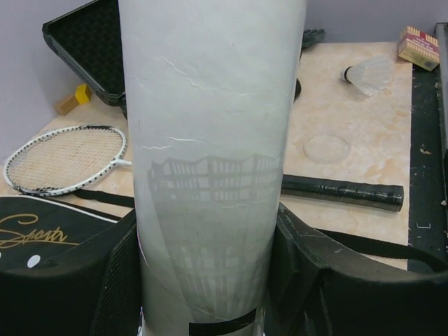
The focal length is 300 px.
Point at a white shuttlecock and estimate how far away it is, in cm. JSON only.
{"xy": [369, 75], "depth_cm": 50.3}
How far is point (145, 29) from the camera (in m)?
0.076
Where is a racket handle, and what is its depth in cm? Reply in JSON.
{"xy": [379, 196], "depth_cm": 34.6}
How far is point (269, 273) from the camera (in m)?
0.109
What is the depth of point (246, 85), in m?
0.078
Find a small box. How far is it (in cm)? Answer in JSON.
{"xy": [418, 45], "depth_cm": 55.5}
